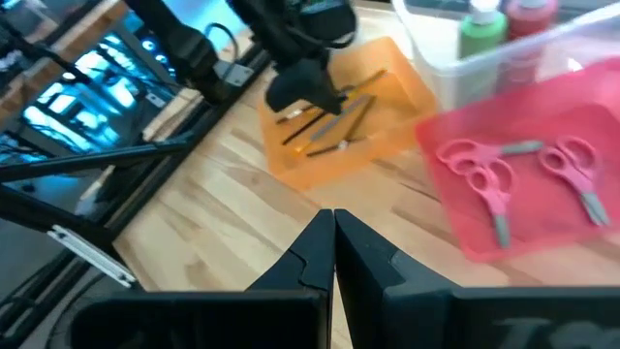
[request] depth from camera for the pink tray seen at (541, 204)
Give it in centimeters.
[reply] about 37.2 cm
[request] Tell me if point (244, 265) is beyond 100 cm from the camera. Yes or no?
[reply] no
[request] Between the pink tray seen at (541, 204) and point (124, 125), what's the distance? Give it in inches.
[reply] about 98.9 in
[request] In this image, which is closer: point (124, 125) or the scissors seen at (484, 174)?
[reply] the scissors seen at (484, 174)
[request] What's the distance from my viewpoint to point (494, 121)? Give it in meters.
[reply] about 0.427 m
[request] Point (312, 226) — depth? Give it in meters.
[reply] about 0.090 m
